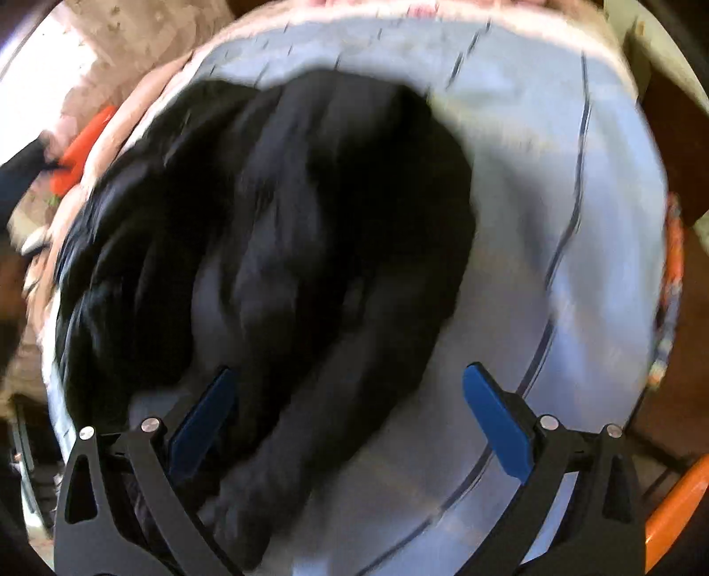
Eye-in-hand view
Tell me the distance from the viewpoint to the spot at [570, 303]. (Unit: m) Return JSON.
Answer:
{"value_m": 0.139}
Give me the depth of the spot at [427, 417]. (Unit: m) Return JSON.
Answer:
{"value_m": 0.152}
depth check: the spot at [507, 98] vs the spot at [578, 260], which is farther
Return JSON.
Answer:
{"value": "spot at [507, 98]"}
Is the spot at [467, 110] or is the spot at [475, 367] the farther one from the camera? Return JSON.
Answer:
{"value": "spot at [467, 110]"}
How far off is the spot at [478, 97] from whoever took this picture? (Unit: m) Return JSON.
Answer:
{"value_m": 0.211}
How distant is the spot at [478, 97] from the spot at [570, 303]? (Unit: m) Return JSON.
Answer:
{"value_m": 0.224}
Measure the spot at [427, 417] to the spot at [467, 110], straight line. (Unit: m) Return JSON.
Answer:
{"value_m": 0.271}
